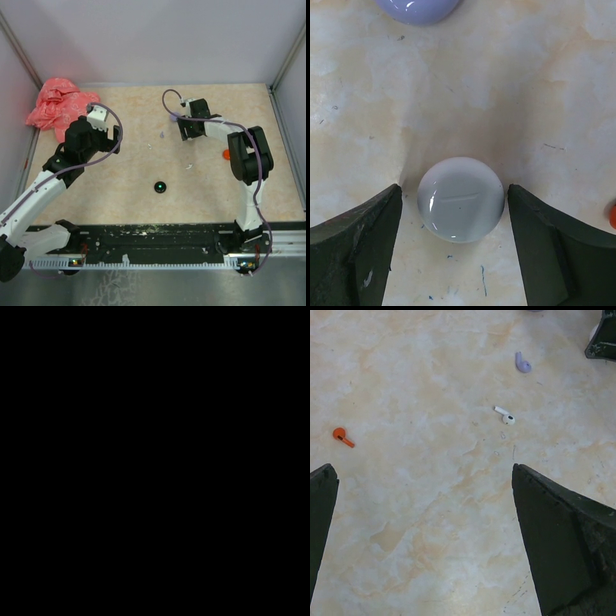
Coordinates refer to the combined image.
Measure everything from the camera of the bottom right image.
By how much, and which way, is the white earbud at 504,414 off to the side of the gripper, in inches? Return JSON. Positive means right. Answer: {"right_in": 4.0}
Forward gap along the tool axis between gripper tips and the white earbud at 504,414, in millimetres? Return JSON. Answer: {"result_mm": 187}
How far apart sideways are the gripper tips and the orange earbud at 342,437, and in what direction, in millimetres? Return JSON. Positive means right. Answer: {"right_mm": -106}
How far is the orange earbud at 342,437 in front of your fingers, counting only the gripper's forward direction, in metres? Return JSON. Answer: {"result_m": 0.158}
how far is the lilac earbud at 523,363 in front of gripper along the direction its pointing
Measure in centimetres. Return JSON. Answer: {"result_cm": 25.1}
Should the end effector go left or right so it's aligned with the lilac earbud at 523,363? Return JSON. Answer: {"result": "right"}
